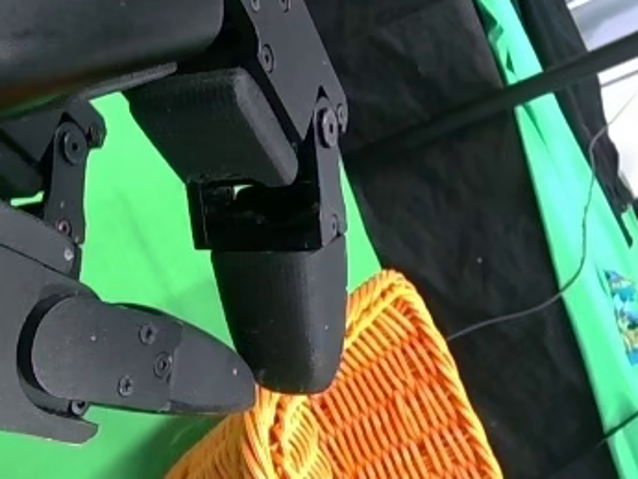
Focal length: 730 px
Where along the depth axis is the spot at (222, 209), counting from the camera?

132mm.

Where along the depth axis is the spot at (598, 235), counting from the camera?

942mm.

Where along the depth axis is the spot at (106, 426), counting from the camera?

284mm.

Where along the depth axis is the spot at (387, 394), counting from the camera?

393mm.

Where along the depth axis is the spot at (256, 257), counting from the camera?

130mm.

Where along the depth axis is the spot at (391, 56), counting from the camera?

828mm.

